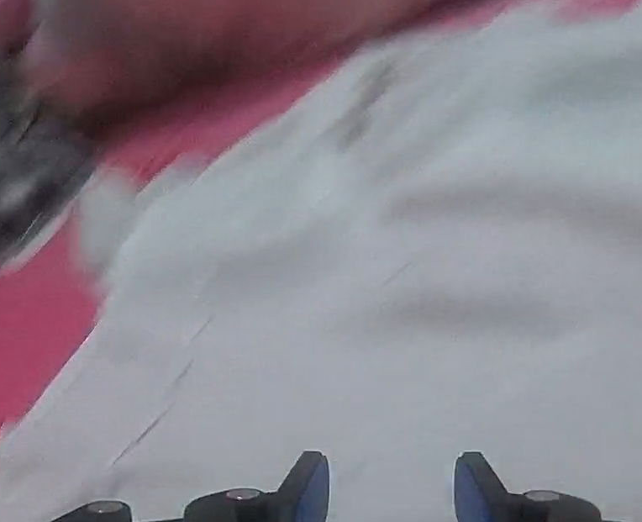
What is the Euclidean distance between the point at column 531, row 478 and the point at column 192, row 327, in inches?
They're about 8.6 inches apart.
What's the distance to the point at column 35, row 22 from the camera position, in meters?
It's 0.539 meters away.
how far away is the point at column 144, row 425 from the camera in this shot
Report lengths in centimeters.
I'd say 30.0 centimeters.
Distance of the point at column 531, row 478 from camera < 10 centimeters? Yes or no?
no
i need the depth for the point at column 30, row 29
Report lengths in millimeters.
I'd estimate 544 millimeters.
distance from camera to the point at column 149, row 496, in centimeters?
It's 26.0 centimeters away.
